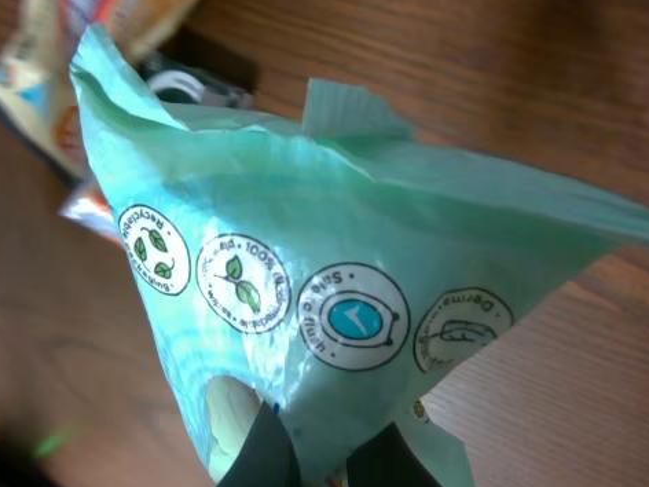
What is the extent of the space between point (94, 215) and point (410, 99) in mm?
176

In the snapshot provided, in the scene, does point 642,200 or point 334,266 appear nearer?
point 334,266

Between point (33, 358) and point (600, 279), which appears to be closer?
point (600, 279)

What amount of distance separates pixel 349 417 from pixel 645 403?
0.758 feet

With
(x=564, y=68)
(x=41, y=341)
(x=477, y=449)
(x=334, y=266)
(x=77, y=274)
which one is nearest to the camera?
(x=334, y=266)

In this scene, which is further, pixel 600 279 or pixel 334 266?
pixel 600 279

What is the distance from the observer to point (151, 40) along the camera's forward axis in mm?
243

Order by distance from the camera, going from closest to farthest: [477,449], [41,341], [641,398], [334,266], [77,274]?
1. [334,266]
2. [641,398]
3. [477,449]
4. [77,274]
5. [41,341]

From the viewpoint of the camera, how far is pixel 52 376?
40.0cm

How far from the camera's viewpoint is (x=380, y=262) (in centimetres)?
6.3

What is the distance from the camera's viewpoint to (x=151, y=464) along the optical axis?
378 millimetres

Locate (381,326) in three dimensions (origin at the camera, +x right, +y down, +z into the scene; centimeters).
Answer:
(0.8, 1.2, 6.3)

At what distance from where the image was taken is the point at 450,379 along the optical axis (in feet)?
0.863

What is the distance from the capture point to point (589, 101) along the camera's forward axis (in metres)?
0.208

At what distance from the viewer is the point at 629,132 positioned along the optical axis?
0.205m

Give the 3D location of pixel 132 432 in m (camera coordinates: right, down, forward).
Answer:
(-0.165, 0.163, 0.378)

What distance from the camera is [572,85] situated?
0.208 meters

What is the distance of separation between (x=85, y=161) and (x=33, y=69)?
2.86 inches

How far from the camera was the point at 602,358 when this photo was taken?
0.758 feet

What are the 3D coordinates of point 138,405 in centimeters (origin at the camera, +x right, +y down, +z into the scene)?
(-15.6, 13.5, 36.7)

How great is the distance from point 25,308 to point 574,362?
430mm

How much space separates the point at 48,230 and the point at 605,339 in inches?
15.48

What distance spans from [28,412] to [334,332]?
0.492 metres
